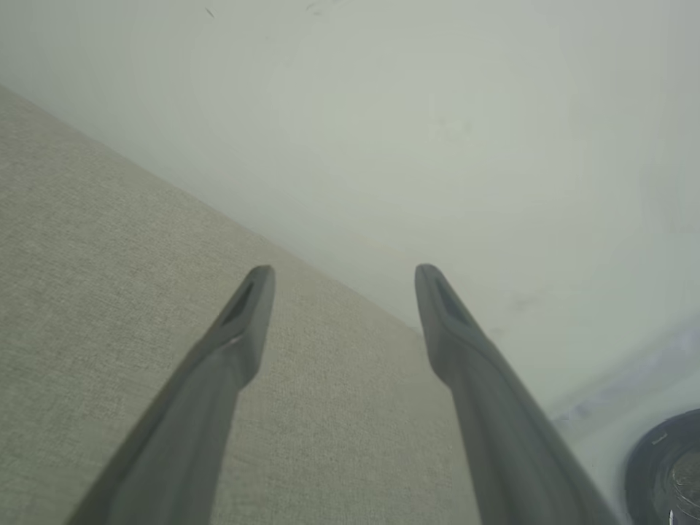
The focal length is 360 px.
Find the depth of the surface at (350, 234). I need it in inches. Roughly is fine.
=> It's 27 inches away.
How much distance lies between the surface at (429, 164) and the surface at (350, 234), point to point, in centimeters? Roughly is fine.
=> My estimate is 20 centimeters.
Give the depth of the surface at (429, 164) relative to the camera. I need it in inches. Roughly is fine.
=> I'd estimate 25 inches.
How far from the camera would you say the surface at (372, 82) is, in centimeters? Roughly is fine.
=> About 55 centimeters from the camera.
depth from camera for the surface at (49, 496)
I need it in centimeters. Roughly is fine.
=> Looks like 16 centimeters.
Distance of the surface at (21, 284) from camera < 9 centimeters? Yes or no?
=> No
